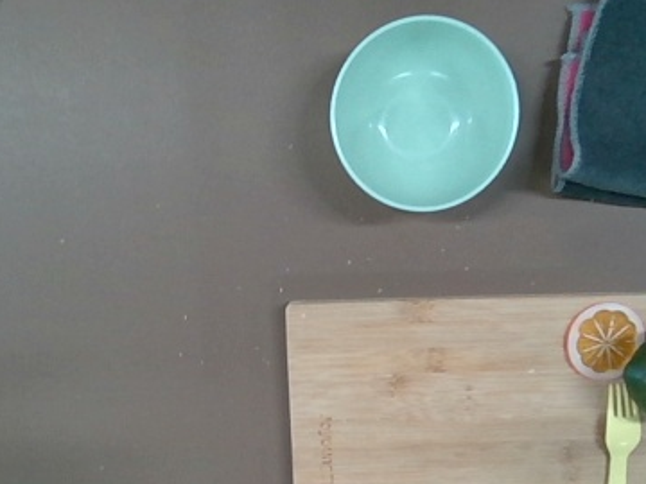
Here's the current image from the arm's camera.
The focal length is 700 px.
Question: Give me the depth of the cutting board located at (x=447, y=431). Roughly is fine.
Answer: approximately 53 centimeters

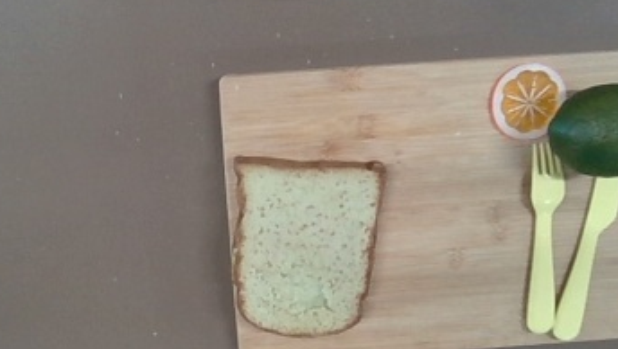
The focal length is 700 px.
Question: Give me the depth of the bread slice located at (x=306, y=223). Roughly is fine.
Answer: approximately 55 centimeters

